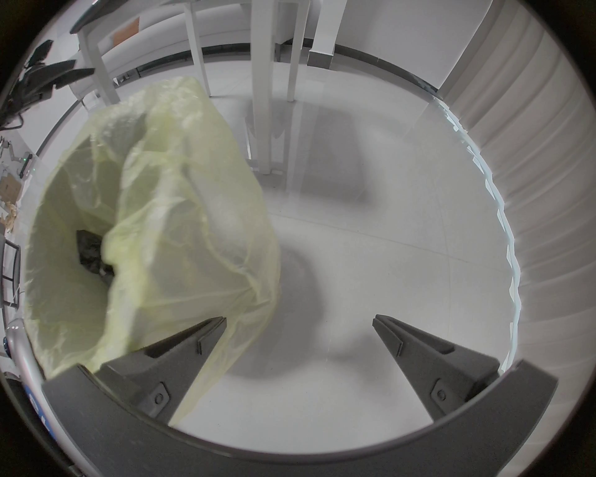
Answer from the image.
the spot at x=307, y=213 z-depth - 13.0 in
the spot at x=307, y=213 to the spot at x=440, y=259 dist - 14.8 in
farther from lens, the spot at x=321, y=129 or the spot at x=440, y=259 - the spot at x=321, y=129
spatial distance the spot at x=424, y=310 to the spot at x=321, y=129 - 22.2 in
